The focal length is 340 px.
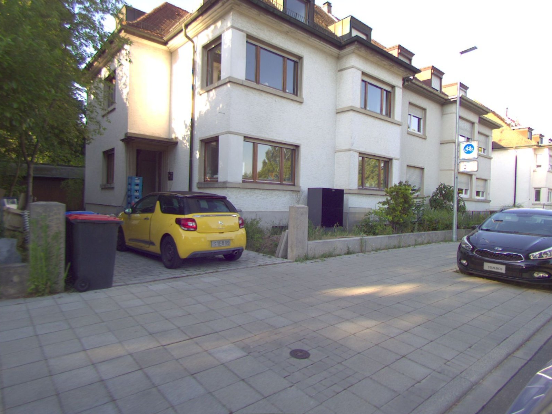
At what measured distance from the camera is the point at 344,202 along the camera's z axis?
13.0 meters

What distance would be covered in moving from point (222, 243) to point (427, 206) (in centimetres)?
1456

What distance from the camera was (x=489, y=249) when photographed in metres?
6.54

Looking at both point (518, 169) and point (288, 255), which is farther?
point (518, 169)

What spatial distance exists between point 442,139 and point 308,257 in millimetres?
14742

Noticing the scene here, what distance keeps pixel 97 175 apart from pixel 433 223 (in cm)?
1443

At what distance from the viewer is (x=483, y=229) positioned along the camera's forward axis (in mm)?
7269

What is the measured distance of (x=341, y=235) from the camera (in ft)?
30.8

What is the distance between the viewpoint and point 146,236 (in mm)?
7203

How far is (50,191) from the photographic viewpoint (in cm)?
2015

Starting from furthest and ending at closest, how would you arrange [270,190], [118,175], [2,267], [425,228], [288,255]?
[425,228] > [118,175] > [270,190] > [288,255] > [2,267]

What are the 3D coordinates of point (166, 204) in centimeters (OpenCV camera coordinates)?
(-219, -5, 682)

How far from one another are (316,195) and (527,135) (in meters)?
30.6

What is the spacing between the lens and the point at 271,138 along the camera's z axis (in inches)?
438

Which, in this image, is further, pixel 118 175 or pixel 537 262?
pixel 118 175

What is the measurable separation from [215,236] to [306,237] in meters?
2.38

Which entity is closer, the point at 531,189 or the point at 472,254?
the point at 472,254

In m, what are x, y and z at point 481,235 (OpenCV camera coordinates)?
(4.14, 0.54, 6.94)

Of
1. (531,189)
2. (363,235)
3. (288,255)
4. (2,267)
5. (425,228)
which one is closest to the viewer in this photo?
(2,267)

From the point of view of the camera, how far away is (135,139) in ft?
40.1

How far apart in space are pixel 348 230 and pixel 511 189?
30315 mm

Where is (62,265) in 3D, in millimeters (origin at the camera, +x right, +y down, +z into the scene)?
(-3490, 923, 5574)

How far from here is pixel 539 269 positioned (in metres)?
6.08
